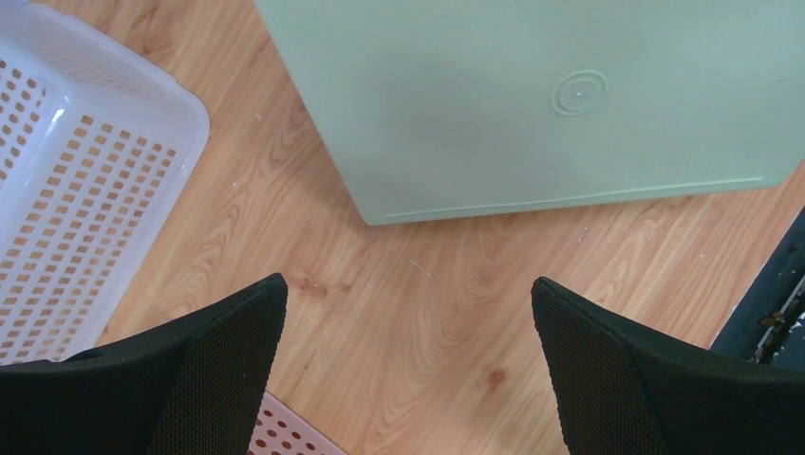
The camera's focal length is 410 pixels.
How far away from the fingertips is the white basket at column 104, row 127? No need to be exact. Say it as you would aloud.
Thirty centimetres.

